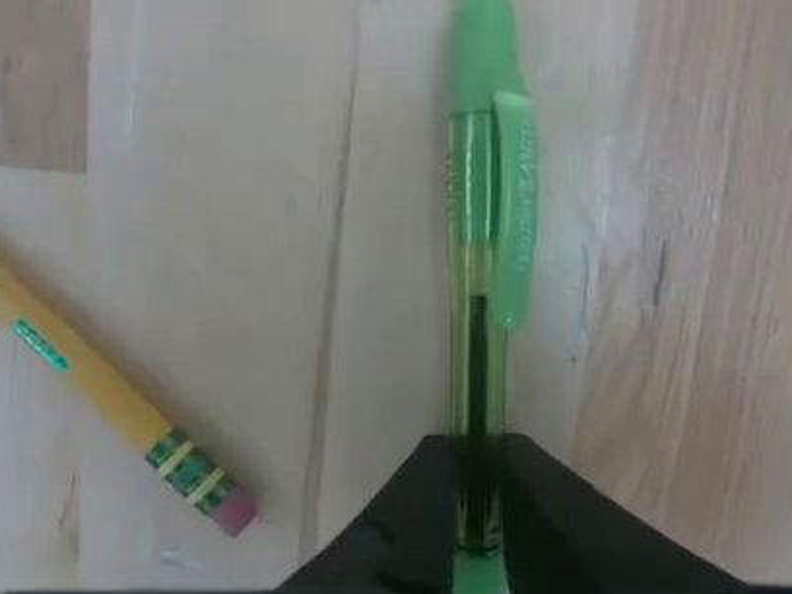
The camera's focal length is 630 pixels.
| Up/down to aim the jaws at the yellow pencil @ (x=33, y=325) (camera frame) | up |
| L/R of the yellow pencil @ (x=33, y=325) w.r.t. gripper | left |
